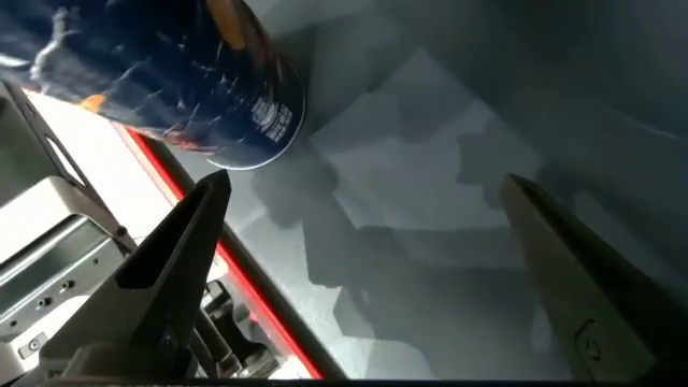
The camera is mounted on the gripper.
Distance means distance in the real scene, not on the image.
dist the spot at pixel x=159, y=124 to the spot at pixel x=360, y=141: 105 millimeters
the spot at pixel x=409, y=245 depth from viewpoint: 183 millimeters
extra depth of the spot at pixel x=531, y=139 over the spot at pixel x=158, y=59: 91 millimeters
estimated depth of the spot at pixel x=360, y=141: 197 millimeters
